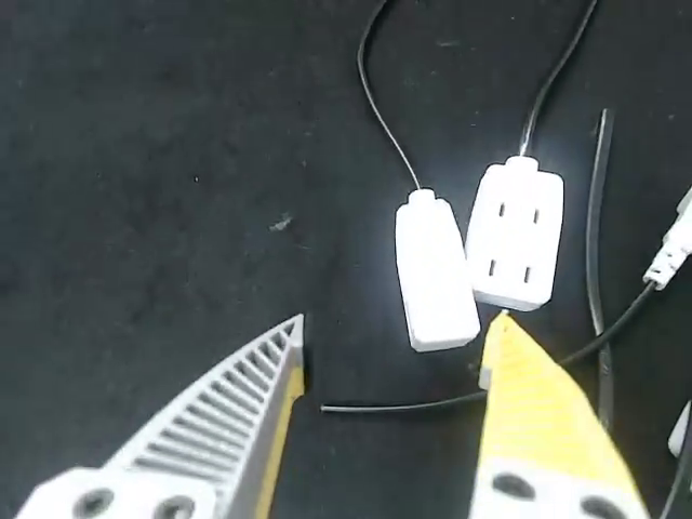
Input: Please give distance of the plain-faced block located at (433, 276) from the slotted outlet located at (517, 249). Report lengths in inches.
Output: 1.2 inches
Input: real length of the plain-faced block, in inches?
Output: 2.1 inches
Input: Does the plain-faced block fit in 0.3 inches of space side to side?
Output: No
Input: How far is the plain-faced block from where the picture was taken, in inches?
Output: 6.1 inches
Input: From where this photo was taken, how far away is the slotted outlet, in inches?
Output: 6.4 inches
